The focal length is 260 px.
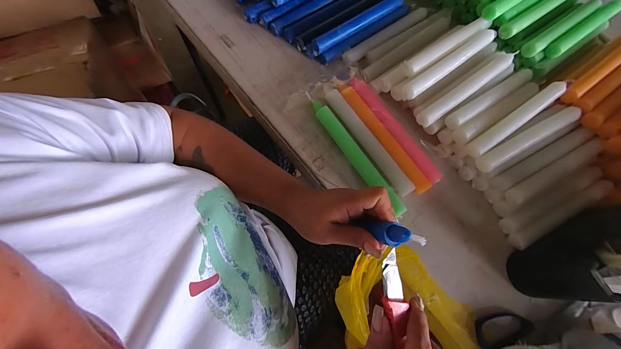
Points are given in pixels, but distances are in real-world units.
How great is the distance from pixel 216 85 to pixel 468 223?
2.678 feet

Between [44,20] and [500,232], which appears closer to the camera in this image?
[500,232]

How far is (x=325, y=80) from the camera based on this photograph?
0.424m

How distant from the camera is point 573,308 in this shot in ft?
1.152

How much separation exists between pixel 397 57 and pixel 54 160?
1.468ft

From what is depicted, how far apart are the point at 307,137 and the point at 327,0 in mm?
257

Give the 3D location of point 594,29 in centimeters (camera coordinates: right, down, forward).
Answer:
(48.7, -25.0, 45.4)

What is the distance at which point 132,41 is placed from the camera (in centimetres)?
72.1

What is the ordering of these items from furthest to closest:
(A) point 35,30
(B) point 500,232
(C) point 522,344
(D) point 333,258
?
1. (A) point 35,30
2. (D) point 333,258
3. (B) point 500,232
4. (C) point 522,344

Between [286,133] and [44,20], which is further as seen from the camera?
[44,20]

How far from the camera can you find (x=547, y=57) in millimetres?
434

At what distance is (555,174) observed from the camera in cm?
37.6

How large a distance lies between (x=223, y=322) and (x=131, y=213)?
0.357ft

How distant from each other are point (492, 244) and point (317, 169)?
265mm

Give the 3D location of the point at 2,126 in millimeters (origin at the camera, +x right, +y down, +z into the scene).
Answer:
(-206, -32, 177)

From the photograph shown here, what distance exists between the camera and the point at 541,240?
361mm

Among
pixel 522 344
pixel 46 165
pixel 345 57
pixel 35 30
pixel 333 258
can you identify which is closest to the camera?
pixel 46 165

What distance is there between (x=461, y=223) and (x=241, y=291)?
312 millimetres

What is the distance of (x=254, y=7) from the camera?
0.444 meters

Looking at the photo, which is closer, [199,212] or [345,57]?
[199,212]

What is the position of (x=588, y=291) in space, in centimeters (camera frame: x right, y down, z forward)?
(30.0, 12.6, 28.6)

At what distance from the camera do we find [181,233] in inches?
8.40

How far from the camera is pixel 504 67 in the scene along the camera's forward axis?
409 millimetres
